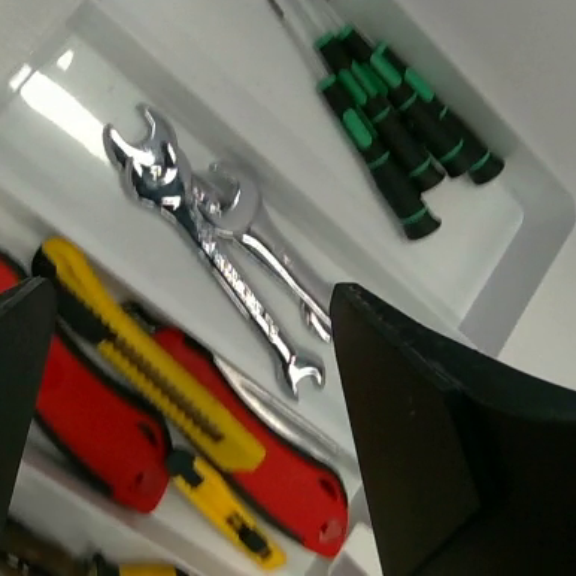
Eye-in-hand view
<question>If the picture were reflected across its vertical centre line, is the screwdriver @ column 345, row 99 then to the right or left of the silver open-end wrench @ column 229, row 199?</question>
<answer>left</answer>
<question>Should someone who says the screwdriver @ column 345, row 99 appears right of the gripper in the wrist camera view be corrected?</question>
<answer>no</answer>
